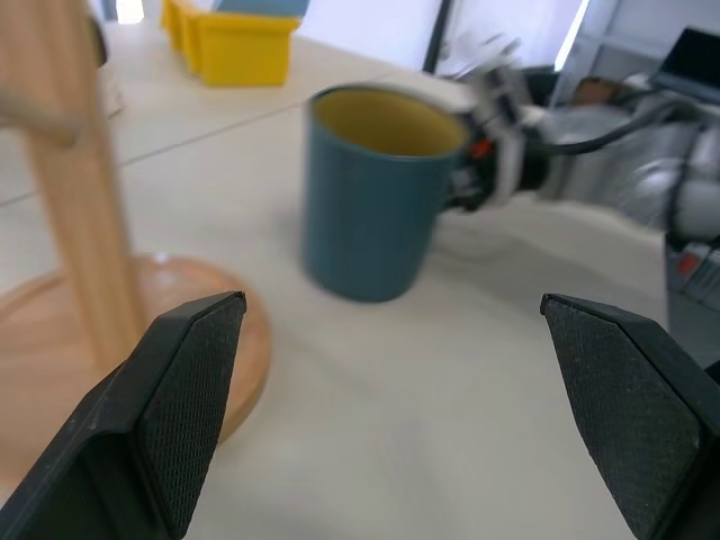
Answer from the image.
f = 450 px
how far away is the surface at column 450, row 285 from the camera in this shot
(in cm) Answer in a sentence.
From the lens, the surface at column 450, row 285 is about 30.5 cm away.

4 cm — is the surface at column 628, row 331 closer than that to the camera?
No.

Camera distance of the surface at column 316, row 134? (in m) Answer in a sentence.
The surface at column 316, row 134 lies at roughly 0.229 m from the camera.

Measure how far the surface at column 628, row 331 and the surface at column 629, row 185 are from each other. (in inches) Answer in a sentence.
In the real scene, the surface at column 628, row 331 and the surface at column 629, row 185 are separated by 10.2 in, point to point.

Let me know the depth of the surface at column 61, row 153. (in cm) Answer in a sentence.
In this image, the depth of the surface at column 61, row 153 is roughly 12.8 cm.

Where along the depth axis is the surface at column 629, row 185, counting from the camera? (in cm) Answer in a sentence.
The surface at column 629, row 185 appears at a camera distance of 28.8 cm.

